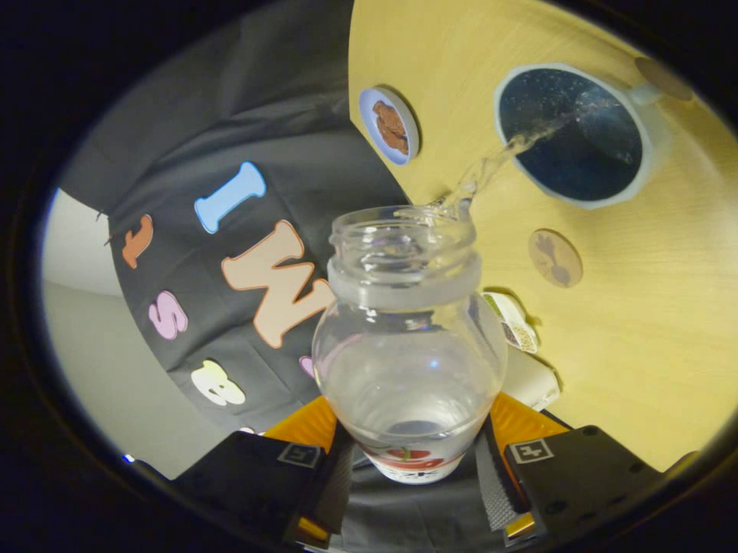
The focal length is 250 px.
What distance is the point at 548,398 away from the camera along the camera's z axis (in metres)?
0.327

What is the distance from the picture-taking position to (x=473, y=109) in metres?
0.209

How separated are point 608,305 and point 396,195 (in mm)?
664

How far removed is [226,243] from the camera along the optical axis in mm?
760

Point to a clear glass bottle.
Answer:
(407, 346)

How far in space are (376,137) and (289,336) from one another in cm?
69.1

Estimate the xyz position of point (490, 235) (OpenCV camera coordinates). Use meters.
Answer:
(0.199, -0.081, 0.379)

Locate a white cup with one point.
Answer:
(653, 142)

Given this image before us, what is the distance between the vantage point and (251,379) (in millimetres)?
786

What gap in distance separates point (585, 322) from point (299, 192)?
80.2 cm

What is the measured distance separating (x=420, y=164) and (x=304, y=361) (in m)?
0.731

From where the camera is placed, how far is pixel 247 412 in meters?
0.805

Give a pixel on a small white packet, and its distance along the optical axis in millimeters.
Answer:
[515,322], 381 millimeters

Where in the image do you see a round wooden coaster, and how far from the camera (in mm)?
(556, 258), 230 mm

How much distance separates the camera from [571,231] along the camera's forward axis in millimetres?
189

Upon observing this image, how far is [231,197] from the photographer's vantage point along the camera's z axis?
2.452 feet

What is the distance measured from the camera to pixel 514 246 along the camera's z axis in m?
0.321

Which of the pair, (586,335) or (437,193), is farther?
(437,193)

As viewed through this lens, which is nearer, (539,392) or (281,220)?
(539,392)

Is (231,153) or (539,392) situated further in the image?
(231,153)

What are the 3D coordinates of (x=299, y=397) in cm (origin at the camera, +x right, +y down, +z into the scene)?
(-27.2, 48.7, 78.9)
